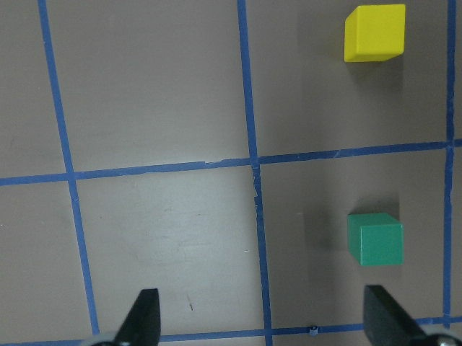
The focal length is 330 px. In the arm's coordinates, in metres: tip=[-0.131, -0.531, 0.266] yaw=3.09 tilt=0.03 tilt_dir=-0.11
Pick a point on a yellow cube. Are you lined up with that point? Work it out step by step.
Yellow cube: at (374, 27)
Where the gripper would land: (250, 195)
Gap right in the picture: about 0.132 m
Gap up in the picture: about 0.187 m
Picture right, in the arm's axes = (cos(yaw), sin(yaw)) = (cos(3.09), sin(3.09)) = (-0.999, 0.052)
Picture up, in the arm's axes = (-sin(yaw), cos(yaw)) = (-0.052, -0.999)
Move = gap right * picture right + gap up * picture up = 0.132 * (-0.999, 0.052) + 0.187 * (-0.052, -0.999) = (-0.142, -0.180) m
Goal = tip + move = (-0.131, -0.531) + (-0.142, -0.180) = (-0.273, -0.711) m
Distance to move = sqrt((-0.142)^2 + (-0.180)^2) = 0.229 m
Lined up (within 0.02 m)? 0.229 >= 0.02, so no
